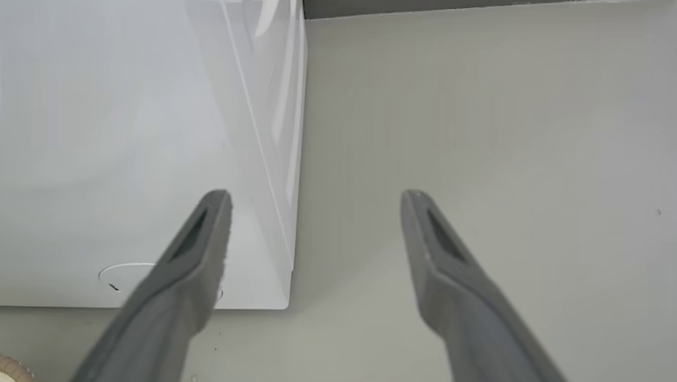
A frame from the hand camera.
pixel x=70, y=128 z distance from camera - 23.1 centimeters
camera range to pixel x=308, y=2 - 79.8 centimeters
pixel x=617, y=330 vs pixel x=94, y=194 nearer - pixel x=94, y=194
